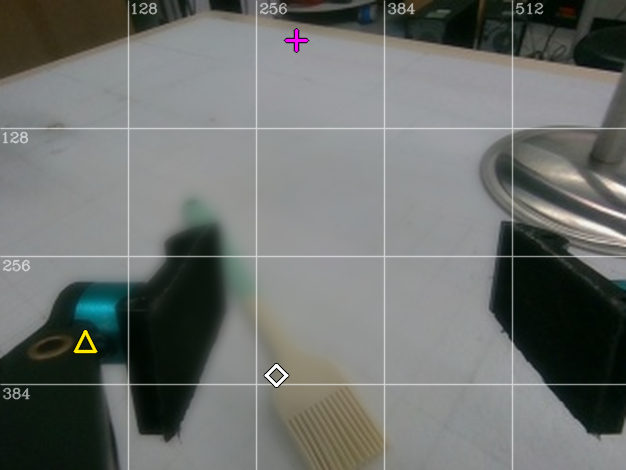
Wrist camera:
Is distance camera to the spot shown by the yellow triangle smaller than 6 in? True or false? True
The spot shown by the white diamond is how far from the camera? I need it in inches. 7.5
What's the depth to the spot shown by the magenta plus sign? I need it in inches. 21.9
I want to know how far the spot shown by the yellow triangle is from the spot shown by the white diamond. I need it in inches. 5.3
